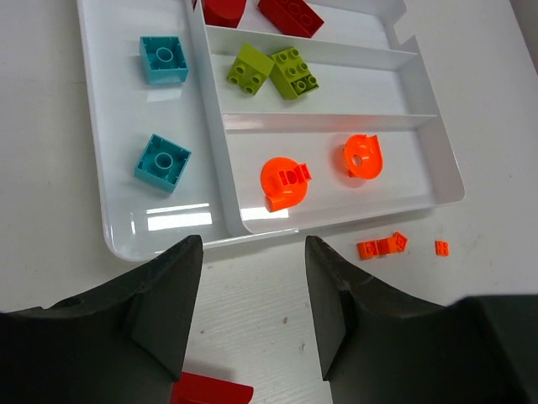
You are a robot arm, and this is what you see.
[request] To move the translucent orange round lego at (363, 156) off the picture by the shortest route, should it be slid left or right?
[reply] Right
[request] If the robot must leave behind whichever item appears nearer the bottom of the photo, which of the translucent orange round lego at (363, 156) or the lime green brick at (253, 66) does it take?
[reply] The lime green brick
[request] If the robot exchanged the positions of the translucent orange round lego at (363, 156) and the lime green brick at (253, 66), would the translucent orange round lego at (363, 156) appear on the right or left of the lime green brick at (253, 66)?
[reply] Left
